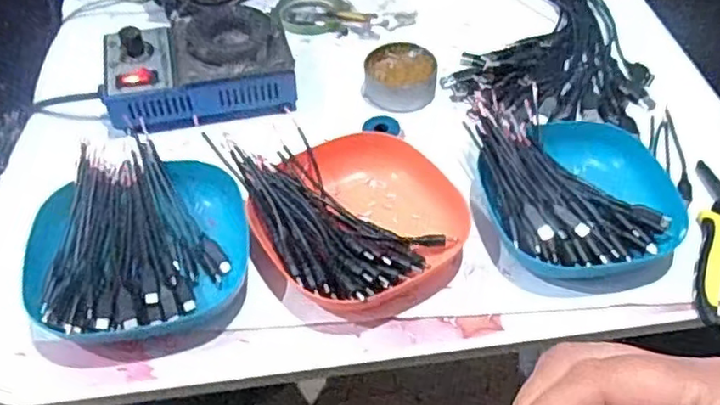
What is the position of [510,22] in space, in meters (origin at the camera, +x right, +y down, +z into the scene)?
(0.150, -0.178, 0.651)

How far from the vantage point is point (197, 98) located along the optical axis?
53.8 centimetres

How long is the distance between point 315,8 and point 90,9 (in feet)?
0.699

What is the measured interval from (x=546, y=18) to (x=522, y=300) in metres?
0.335

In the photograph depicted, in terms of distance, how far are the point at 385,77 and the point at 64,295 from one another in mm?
308

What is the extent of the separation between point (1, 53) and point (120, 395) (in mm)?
597

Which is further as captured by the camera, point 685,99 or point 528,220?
point 685,99

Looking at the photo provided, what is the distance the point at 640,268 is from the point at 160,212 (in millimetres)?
337

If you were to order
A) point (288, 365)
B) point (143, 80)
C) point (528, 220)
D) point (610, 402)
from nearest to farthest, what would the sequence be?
point (610, 402)
point (288, 365)
point (528, 220)
point (143, 80)

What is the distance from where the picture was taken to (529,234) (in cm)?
45.1

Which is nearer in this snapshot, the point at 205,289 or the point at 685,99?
the point at 205,289

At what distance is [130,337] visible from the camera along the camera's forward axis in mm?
409

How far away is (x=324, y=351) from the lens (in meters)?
0.419

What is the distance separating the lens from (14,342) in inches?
16.75

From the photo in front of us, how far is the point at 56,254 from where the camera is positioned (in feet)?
1.458

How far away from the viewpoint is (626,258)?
0.443 m

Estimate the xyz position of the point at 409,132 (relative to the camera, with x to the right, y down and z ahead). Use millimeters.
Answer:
(43, -60, 565)

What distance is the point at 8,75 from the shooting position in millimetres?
848

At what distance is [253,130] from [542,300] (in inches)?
9.37

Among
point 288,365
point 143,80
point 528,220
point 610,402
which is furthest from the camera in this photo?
point 143,80

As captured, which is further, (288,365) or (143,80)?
(143,80)

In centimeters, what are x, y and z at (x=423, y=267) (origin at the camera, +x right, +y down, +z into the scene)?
(4.2, 4.2, 43.0)

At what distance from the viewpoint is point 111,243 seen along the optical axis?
450 mm
